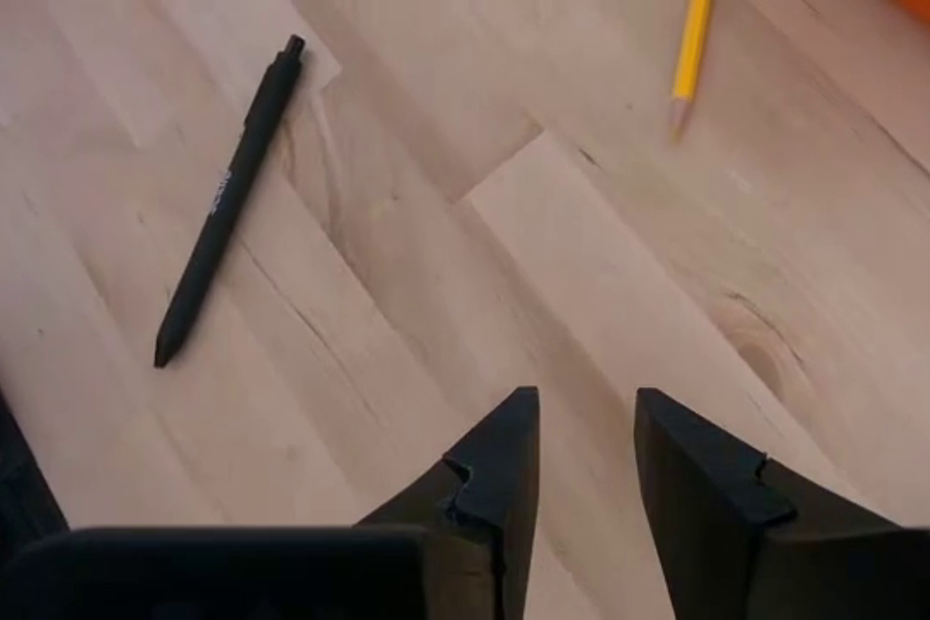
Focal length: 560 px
<question>How deep is the black pen relative to the fingertips, in the gripper's pointing direction in cm? Roughly is fine.</question>
<answer>13 centimetres</answer>
<question>How deep is the yellow pencil relative to the fingertips, in the gripper's pointing direction in cm? Roughly is fine.</question>
<answer>13 centimetres</answer>
<question>Tell me whether the yellow pencil is left or right of the end effector.</question>
<answer>Right</answer>
<question>Should you shift left or right to be lined up with the black pen?</question>
<answer>Left</answer>
<question>you need to point at the black pen - up or down in your camera picture?</question>
<answer>Up</answer>
